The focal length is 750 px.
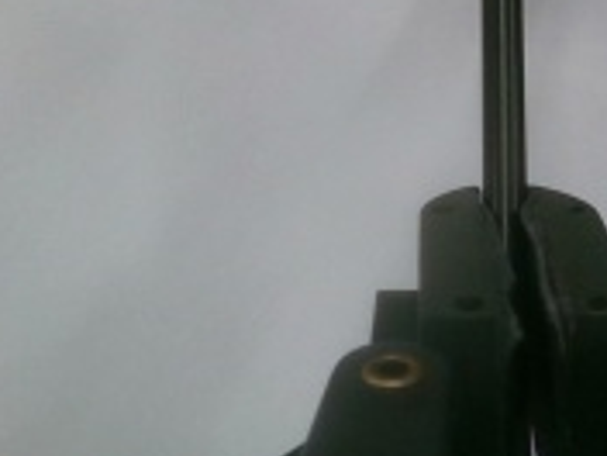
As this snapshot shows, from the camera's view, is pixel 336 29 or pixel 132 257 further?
pixel 336 29

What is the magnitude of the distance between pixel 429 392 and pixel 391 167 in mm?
161

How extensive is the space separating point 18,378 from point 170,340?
3.3 cm

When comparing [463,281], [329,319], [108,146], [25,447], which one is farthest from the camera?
[108,146]

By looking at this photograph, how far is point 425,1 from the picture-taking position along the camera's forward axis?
0.27 meters

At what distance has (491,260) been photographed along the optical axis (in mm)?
83

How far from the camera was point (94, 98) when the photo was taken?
22.7 centimetres

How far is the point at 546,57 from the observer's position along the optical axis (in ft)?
0.84

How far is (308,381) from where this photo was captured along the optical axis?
184 millimetres

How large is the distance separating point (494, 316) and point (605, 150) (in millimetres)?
182

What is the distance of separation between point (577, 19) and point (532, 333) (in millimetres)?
224

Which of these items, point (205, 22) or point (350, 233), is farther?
point (205, 22)

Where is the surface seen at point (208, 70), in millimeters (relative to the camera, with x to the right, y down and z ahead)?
(-28, -48, 237)

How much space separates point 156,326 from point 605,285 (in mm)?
132

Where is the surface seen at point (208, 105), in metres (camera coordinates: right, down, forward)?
(-0.027, -0.037, 0.229)

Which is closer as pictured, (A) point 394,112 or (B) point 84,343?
(B) point 84,343

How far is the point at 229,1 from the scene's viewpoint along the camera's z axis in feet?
0.84

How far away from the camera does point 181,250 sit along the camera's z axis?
20.2cm

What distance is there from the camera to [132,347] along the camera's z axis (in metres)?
0.19

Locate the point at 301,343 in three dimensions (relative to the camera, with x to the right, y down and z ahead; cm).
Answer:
(0.0, 2.9, 19.0)

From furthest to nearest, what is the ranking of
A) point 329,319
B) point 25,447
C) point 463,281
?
1. point 329,319
2. point 25,447
3. point 463,281

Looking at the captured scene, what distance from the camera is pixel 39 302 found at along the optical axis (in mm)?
191

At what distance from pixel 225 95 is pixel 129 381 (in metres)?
0.09
